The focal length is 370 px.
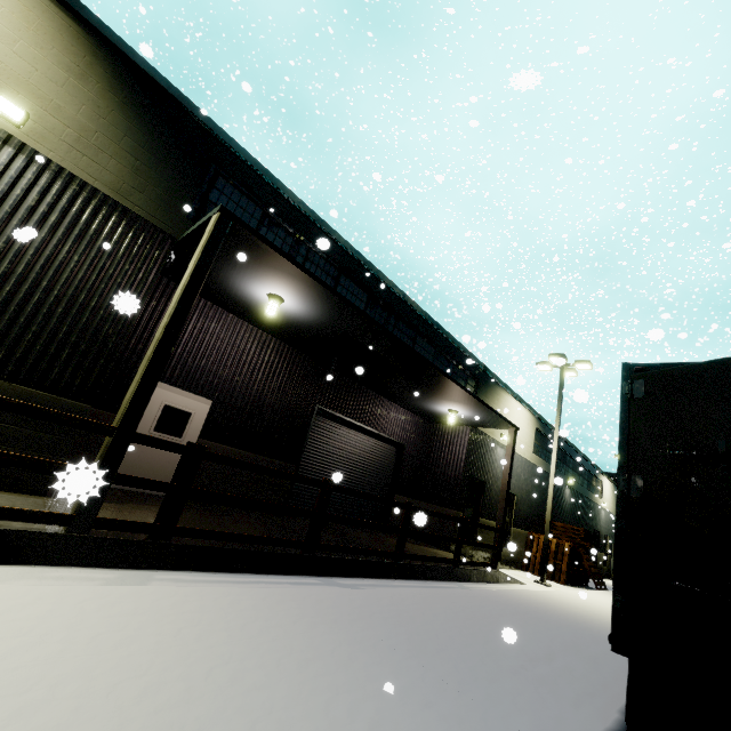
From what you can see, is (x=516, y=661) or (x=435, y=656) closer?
(x=435, y=656)

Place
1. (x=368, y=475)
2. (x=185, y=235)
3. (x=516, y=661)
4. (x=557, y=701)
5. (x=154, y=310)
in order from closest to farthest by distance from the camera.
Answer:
(x=557, y=701) < (x=516, y=661) < (x=185, y=235) < (x=154, y=310) < (x=368, y=475)

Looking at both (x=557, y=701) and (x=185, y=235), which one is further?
(x=185, y=235)

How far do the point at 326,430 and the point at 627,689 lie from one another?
9.90 m

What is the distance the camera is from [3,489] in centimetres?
541

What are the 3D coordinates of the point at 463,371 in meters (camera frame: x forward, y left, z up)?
(15.30, -4.09, -0.26)

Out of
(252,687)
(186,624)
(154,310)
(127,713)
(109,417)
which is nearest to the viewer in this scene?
(127,713)

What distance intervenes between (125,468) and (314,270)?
21.6ft

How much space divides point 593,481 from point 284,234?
30931mm

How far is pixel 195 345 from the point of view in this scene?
940 cm

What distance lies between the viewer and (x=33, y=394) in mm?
5680

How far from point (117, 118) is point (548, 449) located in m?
24.0

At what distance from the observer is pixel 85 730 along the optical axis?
1.93 metres

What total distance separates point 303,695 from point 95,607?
6.45 ft

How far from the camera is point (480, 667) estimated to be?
4.14 metres

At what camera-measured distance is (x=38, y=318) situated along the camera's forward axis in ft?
18.9

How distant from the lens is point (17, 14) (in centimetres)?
571

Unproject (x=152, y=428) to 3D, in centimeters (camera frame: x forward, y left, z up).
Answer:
(869, 506, -151)

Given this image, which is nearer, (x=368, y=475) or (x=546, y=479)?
(x=368, y=475)

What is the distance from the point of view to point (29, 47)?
580 cm

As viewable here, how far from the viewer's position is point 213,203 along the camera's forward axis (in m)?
7.97

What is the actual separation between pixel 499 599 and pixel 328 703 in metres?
7.25

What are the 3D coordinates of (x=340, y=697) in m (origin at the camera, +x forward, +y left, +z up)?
(2.85, 0.19, -2.58)
